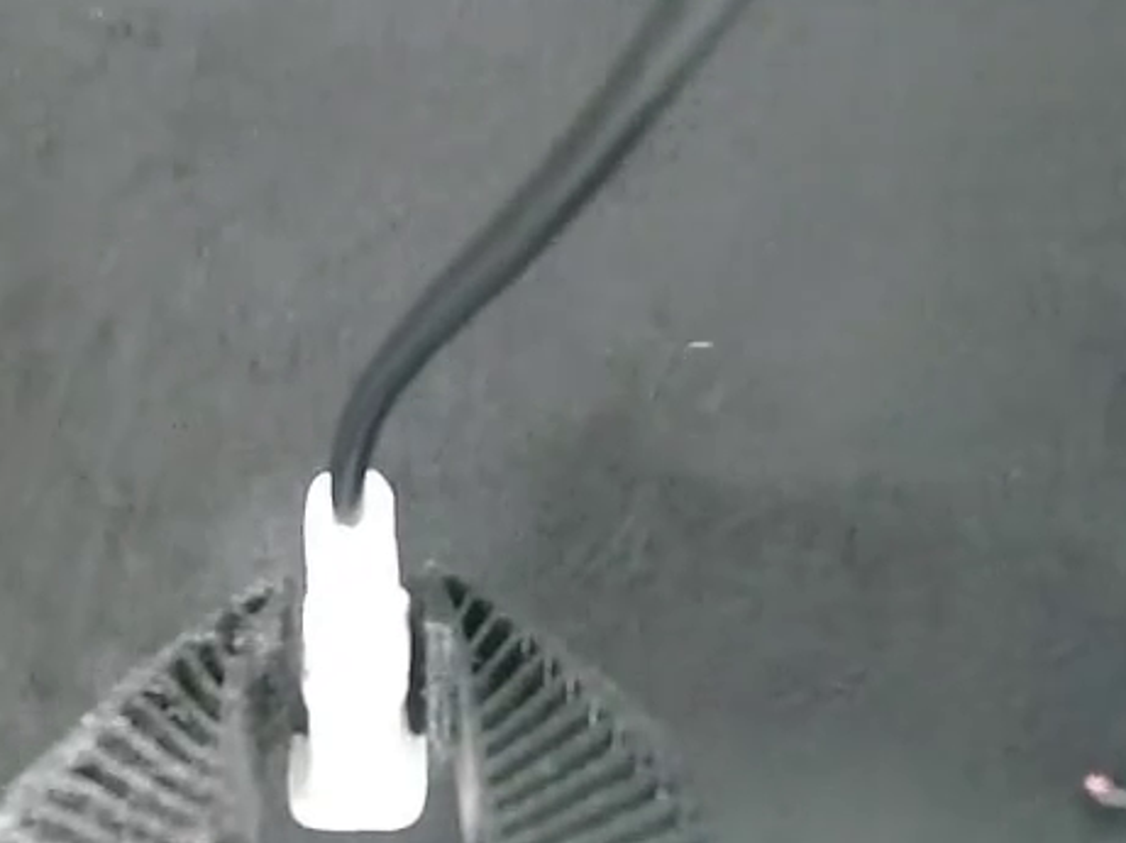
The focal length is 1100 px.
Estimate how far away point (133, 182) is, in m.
0.165
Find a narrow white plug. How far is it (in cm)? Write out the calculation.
Location: (355, 675)
Endpoints: (301, 652), (411, 652)
Span in pixels = 411 - 301 = 110 px
Actual span ≈ 1.2 cm
Depth = focal length * actual span / span in pixels = 1100 * 1.2 / 110 = 12.0 cm
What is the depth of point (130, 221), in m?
0.165
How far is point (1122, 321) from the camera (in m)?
0.171
